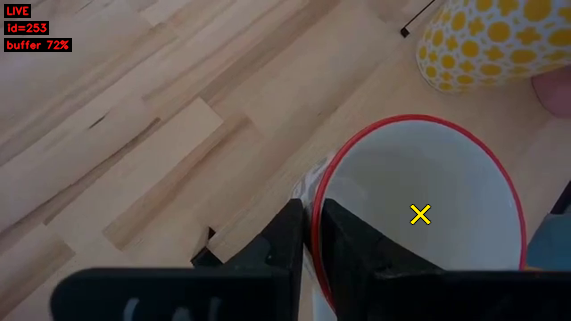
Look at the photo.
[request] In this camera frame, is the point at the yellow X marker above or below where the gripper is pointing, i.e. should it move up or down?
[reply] down
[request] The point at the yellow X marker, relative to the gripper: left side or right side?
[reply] right
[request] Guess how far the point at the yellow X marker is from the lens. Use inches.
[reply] 5.5 inches
